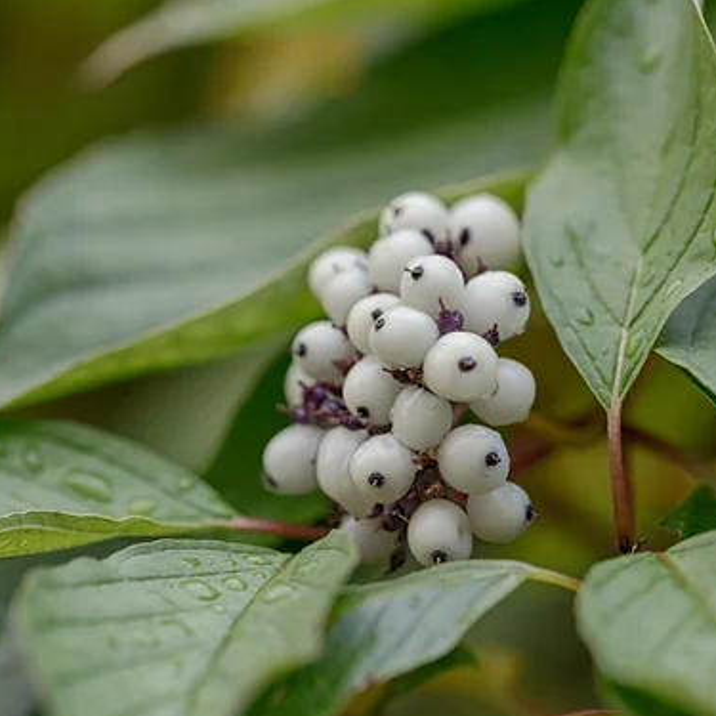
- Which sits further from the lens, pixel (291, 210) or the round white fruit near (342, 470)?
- pixel (291, 210)
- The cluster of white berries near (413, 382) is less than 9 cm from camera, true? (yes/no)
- No.
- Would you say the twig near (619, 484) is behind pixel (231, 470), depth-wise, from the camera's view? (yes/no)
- No.
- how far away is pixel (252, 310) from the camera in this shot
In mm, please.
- Depth: 205 mm.
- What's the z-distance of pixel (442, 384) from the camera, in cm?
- About 17.0 cm.
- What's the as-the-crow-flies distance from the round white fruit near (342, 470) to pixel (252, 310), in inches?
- roughly 1.4 in
